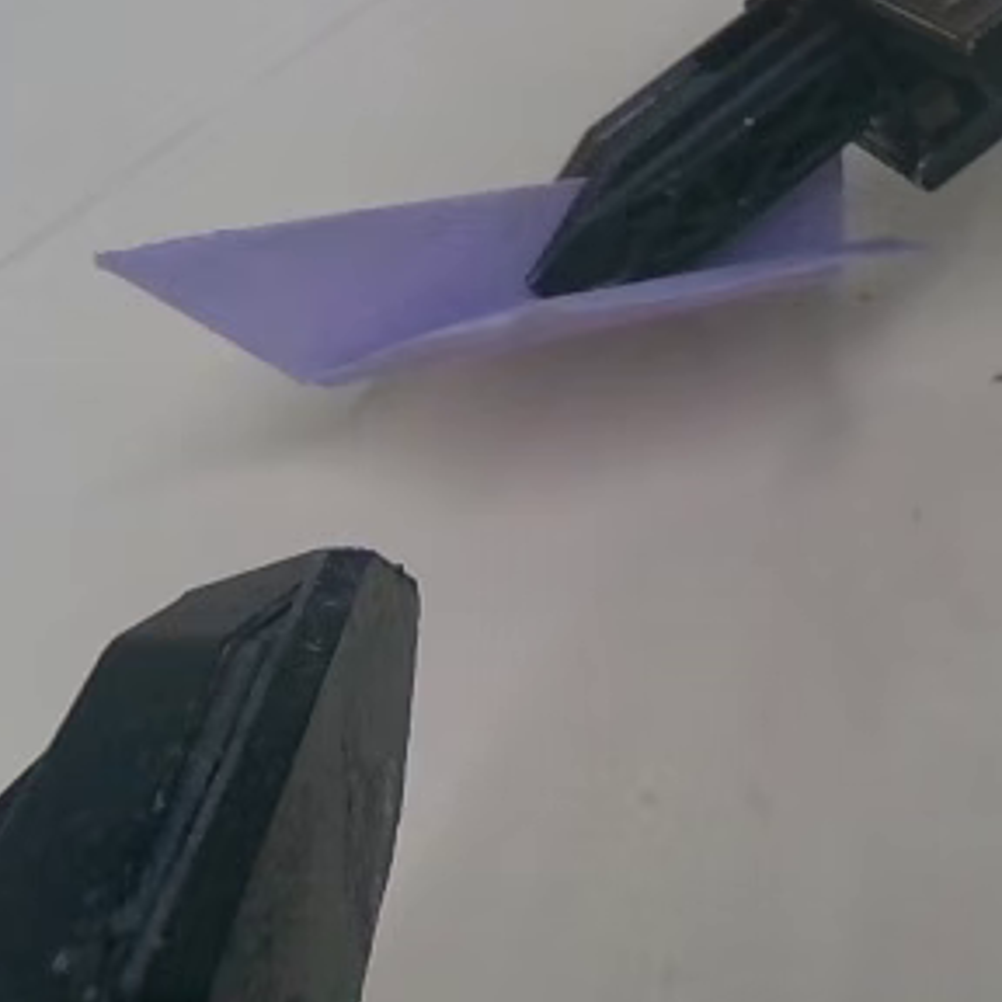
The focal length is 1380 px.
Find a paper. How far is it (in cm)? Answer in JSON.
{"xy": [353, 297], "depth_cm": 23.7}
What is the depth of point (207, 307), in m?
0.23
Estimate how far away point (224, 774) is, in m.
0.07
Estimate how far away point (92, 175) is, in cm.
35.5
